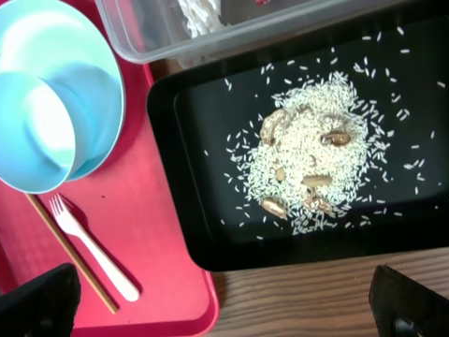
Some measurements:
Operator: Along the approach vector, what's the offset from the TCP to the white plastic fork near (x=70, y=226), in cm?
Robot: 22 centimeters along the approach axis.
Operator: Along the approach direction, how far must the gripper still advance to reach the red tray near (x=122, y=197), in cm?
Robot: 22 centimeters.
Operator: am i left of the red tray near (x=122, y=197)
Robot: nope
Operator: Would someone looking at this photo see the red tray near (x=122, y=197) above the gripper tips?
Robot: Yep.
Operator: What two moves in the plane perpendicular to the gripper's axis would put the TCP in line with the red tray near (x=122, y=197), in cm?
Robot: Aligning the claw with the red tray near (x=122, y=197) in the gripper's frame takes 12 centimeters left and 10 centimeters down.
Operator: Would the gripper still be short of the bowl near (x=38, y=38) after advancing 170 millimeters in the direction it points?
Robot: yep
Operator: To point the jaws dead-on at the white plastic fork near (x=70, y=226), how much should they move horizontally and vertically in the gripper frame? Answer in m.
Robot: Move the gripper 0.18 meters left and 0.14 meters down.
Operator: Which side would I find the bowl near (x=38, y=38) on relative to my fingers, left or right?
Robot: From what I can see, left.
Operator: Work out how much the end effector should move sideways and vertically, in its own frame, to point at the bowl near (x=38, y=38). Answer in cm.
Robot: The in-plane displacement from the gripper axis to the bowl near (x=38, y=38) amounts to 19 centimeters left and 6 centimeters up.
